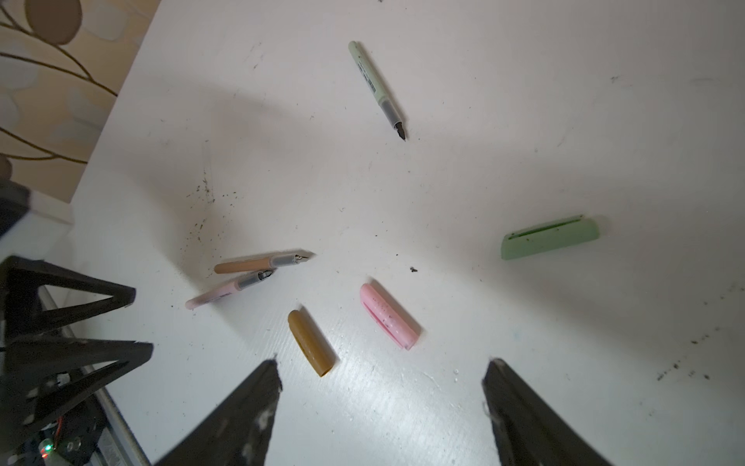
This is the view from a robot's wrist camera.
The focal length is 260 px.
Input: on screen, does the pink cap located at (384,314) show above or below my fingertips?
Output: above
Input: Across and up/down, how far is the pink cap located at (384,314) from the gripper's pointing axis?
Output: 0.3 cm to the right, 5.9 cm down
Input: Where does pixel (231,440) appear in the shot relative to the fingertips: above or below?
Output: below
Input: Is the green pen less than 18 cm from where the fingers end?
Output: no
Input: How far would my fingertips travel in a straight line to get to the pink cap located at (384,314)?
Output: ~10.9 cm
